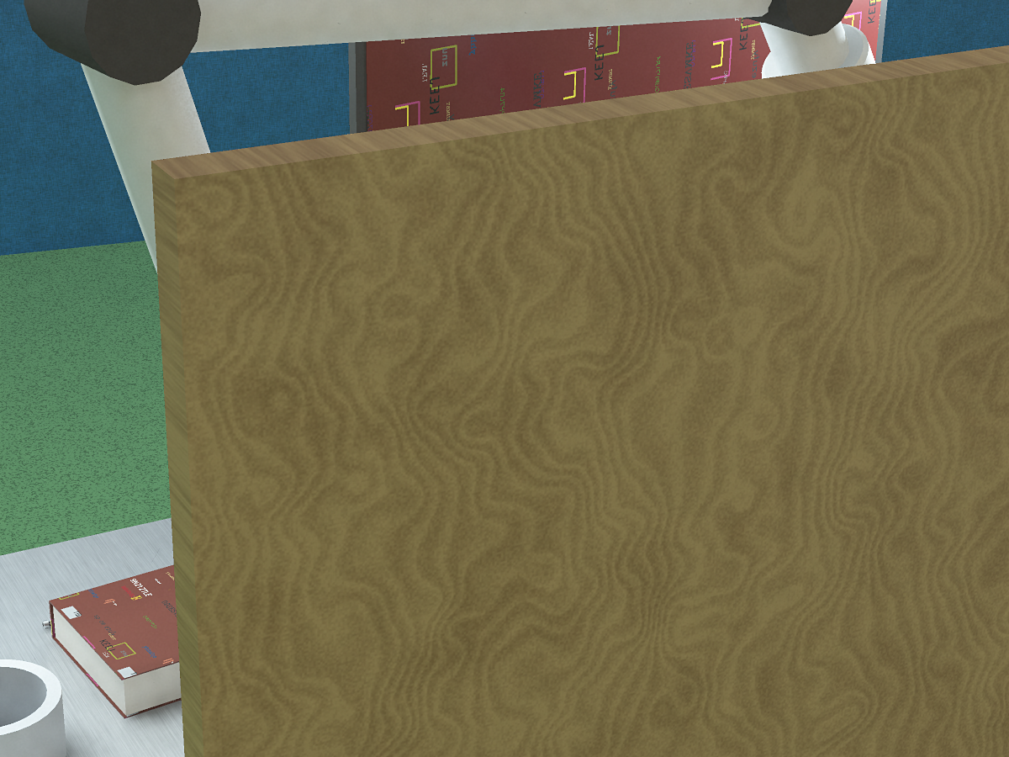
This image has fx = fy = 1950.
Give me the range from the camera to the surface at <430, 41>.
1.37 m.
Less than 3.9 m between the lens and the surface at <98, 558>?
yes
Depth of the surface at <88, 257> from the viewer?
It's roughly 4.52 m from the lens.
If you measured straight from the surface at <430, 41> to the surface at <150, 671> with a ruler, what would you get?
Roughly 0.48 m.
